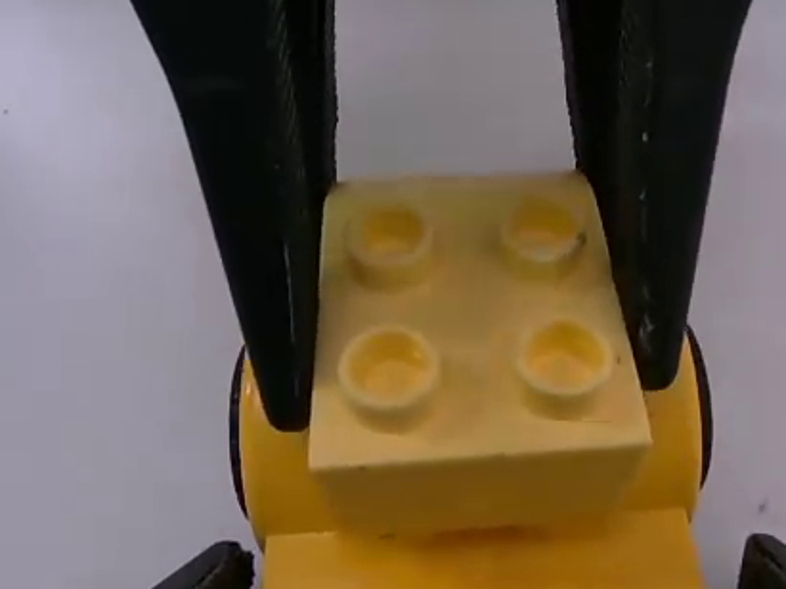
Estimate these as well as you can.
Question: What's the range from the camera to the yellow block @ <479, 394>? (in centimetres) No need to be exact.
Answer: 7cm

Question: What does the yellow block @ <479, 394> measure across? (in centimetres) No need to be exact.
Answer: 3cm

